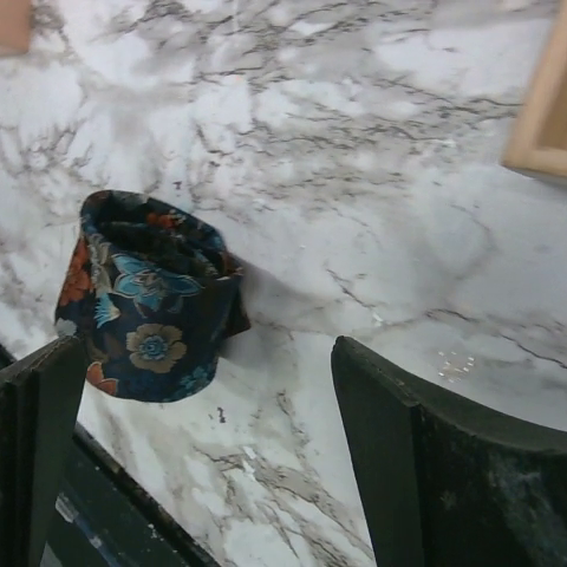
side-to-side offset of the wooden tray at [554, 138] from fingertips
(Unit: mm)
93mm right, roughly.
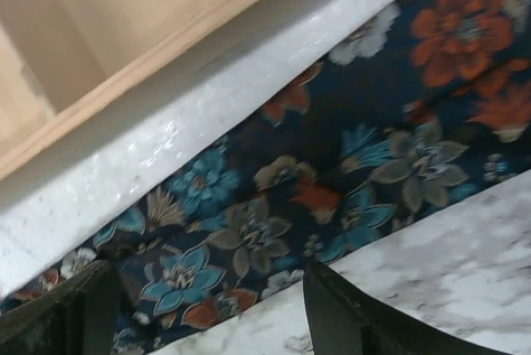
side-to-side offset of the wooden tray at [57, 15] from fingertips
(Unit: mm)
58mm left, roughly.
